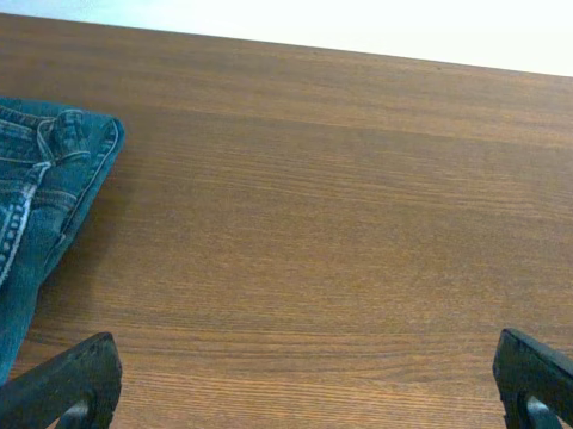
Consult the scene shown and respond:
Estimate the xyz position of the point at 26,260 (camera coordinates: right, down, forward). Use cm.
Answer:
(-18.5, 3.3, 28.7)

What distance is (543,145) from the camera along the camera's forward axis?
1.472 feet

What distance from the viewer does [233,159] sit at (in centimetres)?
41.6

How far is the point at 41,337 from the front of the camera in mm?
308

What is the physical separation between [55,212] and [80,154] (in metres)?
0.058

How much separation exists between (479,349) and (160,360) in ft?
0.847

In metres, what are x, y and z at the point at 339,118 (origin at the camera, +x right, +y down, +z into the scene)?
(0.063, -0.114, 0.457)

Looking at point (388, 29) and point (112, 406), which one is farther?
point (388, 29)

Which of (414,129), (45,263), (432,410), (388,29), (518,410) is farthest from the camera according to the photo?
(388,29)

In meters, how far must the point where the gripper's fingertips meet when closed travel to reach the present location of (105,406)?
0.048

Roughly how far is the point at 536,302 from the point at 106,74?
20.87 inches

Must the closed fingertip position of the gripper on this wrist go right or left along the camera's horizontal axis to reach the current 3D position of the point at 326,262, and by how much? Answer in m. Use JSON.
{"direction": "right", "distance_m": 0.032}

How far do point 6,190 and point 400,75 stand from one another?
1.468 ft

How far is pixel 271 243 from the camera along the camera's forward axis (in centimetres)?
36.1

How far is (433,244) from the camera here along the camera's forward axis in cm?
36.8

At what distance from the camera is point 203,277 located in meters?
0.341

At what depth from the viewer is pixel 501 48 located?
1.654 ft

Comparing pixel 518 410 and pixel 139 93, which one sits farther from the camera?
pixel 139 93

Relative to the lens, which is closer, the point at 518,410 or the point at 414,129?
the point at 518,410

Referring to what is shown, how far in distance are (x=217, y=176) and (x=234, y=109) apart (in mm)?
102

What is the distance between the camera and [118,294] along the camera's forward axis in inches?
12.97

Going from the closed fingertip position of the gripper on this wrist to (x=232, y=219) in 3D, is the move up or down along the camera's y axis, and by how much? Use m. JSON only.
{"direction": "up", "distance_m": 0.029}

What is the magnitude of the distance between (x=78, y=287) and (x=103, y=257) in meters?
0.031

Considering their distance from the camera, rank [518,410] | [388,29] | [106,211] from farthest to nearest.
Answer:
[388,29] → [106,211] → [518,410]

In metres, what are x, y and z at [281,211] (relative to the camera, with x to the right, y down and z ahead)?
(-0.005, -0.003, 0.382)

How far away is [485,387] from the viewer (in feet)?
0.975

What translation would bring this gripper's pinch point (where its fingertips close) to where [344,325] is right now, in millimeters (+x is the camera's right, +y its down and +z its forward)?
(44, 59, 226)
